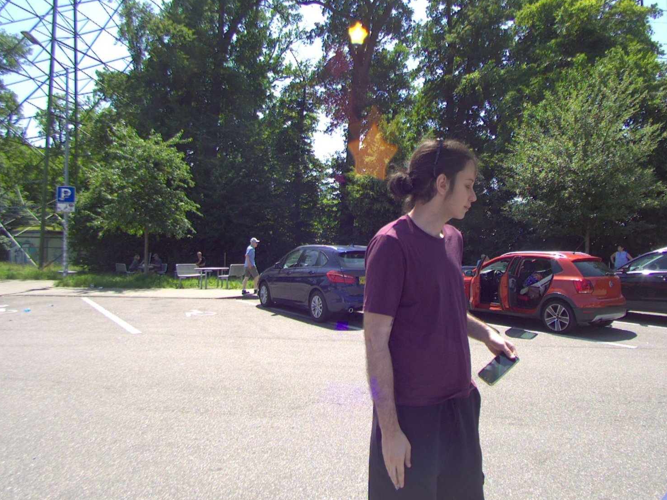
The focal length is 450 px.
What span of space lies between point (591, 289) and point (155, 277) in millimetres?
15931

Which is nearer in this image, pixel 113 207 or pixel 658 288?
pixel 658 288

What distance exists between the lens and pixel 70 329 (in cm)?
819

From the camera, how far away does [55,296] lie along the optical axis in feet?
45.5

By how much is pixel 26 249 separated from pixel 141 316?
116 ft

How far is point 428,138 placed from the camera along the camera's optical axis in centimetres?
163

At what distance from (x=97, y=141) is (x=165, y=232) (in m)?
13.7

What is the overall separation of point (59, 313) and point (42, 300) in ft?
9.80

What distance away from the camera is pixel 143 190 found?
58.9ft

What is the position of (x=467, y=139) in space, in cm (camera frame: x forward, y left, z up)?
(156, -46, 37)

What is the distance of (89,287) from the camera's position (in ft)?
53.7

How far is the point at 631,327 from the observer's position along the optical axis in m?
8.68

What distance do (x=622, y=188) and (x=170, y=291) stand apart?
16.0 metres

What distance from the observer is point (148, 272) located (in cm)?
1889

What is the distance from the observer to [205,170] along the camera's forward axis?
27.9 meters

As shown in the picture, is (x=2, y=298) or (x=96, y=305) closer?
(x=96, y=305)

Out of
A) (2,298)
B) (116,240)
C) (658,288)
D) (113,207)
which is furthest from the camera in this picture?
(116,240)

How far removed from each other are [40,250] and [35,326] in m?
28.2

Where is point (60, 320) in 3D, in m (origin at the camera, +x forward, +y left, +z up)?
(9.25, 5.58, -1.37)

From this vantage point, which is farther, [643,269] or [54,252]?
[54,252]

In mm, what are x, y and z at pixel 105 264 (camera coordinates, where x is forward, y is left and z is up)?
(30639, 15452, -977)

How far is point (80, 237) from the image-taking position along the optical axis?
98.7 feet

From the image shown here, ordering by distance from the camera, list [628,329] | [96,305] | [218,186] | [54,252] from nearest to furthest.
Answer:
1. [628,329]
2. [96,305]
3. [218,186]
4. [54,252]
